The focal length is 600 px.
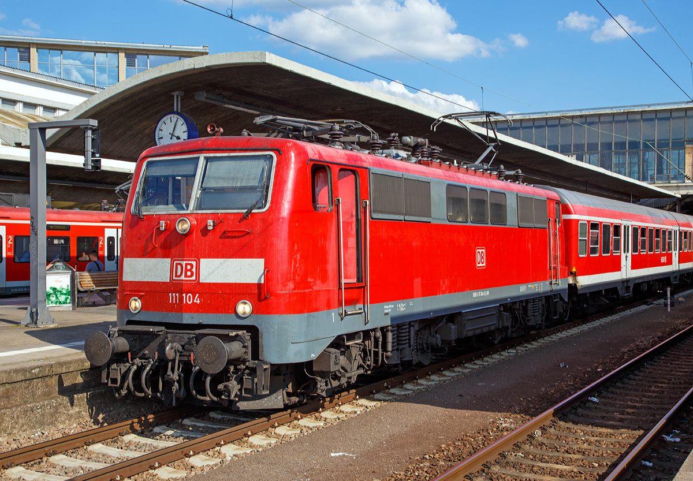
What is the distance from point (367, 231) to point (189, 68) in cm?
803

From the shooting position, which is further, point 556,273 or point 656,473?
point 556,273

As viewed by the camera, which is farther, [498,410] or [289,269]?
[498,410]

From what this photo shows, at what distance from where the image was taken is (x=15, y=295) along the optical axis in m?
21.3

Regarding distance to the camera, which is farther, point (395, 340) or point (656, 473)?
point (395, 340)

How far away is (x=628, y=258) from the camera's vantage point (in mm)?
20828

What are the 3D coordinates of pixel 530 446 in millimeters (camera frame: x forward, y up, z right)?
(6930, -2360, 2112)

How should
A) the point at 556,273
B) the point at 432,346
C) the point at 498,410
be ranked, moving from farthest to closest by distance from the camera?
the point at 556,273 > the point at 432,346 > the point at 498,410

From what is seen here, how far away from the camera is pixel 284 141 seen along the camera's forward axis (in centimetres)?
727

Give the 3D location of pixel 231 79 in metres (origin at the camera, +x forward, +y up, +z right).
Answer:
(14.79, 3.93, -2.81)

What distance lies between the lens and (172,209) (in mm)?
7500

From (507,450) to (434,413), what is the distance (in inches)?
63.5

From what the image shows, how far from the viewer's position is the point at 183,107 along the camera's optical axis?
16.7 m

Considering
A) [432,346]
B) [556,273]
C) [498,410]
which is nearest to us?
[498,410]

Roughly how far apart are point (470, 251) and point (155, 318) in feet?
19.1

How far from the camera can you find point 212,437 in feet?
22.1

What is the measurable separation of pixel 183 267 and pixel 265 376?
1662 mm

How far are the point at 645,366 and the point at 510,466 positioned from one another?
634cm

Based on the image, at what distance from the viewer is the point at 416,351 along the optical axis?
9.96 m

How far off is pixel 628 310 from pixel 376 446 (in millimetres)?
16729

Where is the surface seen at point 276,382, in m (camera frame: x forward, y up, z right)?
(7.32, -1.72, -0.84)

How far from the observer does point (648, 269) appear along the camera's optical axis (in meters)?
22.9

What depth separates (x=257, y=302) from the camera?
690 centimetres
